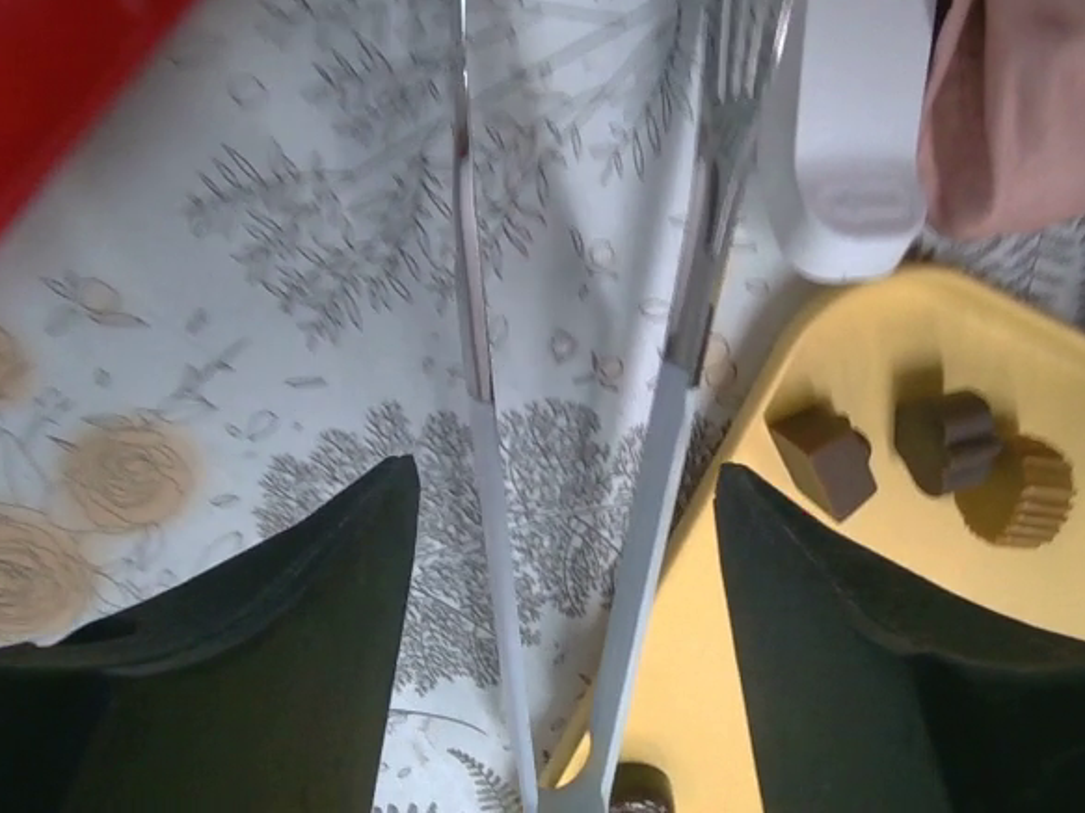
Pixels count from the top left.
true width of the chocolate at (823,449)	0.8 in
